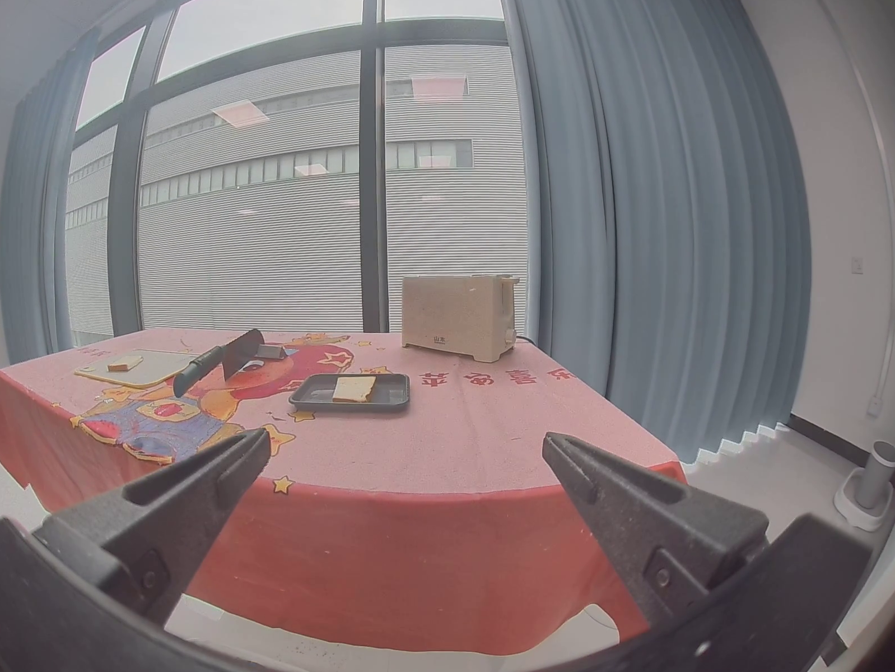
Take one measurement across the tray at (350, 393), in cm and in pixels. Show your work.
True size ≈ 16.3 cm
Endpoints: (293, 393), (409, 393)
Apparent size = 409 - 293 = 116 px
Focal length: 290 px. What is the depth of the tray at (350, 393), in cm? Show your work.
Distance from the camera = focal length * true size / apparent size = 290 * 16.3 / 116 = 40.8 cm
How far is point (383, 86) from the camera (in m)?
1.038
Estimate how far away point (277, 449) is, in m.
0.265
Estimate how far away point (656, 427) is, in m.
0.975
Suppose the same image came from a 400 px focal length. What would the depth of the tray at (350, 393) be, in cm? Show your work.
Distance from the camera = focal length * true size / apparent size = 400 * 16.3 / 116 = 56.2 cm
